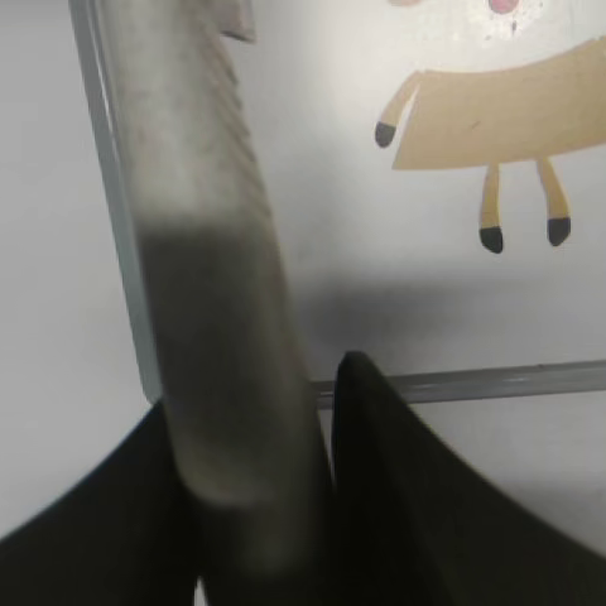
Looking at this frame, how far are the fingertips from the grey handle at 198,227? In metres, please. Just the number. 0.06
